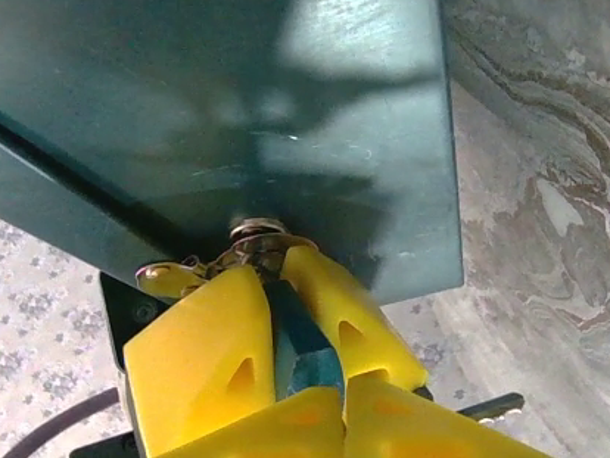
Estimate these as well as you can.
> depth from camera for the small metal fitting at column 255, row 231
Reply in plain English.
Looks like 132 millimeters.
> what is distance between the key at column 301, row 348 and the small metal fitting at column 255, row 231
Reply in plain English.
Roughly 36 millimeters in a straight line.
> Roughly how far is the surface at column 429, row 457 from the box at column 158, row 16 in the actual scene? Reply in plain English.
Close to 69 millimeters.
> Let me check the distance from the surface at column 183, row 301 to the surface at column 22, row 252. Reply in plain English.
The distance is about 825 millimeters.
> depth of the surface at column 551, row 399 relative to the box at column 158, row 16, how much more
Reply in plain English.
205 millimeters behind.
> Which is the more distant of the surface at column 519, row 243 and the key at column 301, row 348? Reply in plain English.
I'd go with the surface at column 519, row 243.
> The surface at column 492, row 134 vs the surface at column 429, row 457: is the first one farther from the camera?
yes
